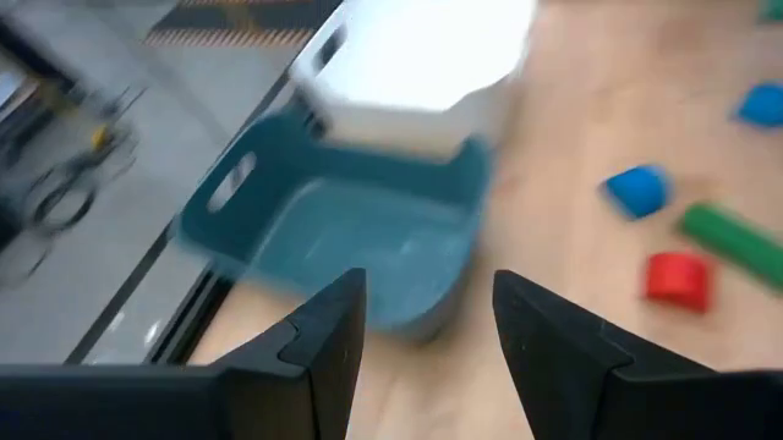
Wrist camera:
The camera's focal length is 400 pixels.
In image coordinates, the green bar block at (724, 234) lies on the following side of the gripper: right.
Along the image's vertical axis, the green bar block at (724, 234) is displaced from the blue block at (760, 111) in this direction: down.
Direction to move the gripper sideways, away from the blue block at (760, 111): left.
